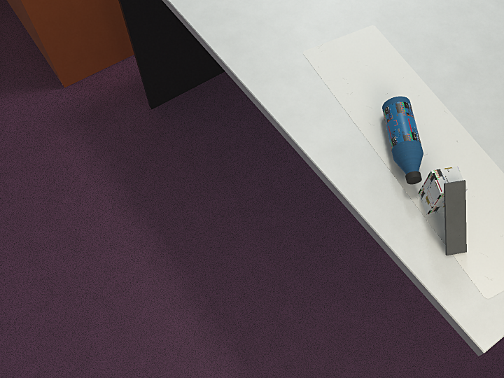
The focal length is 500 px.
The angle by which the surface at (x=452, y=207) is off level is 45 degrees.
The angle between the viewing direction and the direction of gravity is 30 degrees.
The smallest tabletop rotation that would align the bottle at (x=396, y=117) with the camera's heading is 2 degrees.
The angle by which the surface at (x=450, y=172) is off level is 0 degrees.
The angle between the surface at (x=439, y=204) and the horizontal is 90 degrees.
